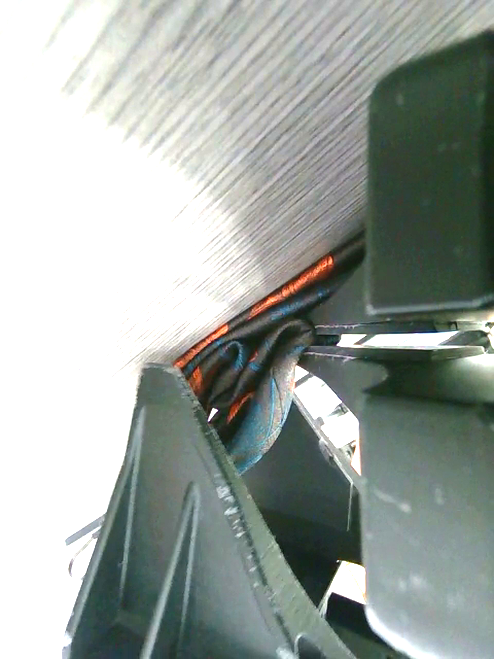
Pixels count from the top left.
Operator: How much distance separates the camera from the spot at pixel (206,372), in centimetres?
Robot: 13.9 centimeters
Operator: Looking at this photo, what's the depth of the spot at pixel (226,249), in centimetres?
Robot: 9.3 centimeters
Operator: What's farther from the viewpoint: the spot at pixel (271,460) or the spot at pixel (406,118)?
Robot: the spot at pixel (271,460)
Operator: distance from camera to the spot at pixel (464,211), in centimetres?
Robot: 3.0 centimeters
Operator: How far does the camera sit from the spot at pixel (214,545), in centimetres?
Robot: 10.0 centimeters
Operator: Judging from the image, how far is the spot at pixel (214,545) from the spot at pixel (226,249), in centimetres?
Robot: 7.2 centimeters
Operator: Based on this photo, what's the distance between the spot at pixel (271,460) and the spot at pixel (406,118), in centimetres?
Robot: 16.1 centimeters
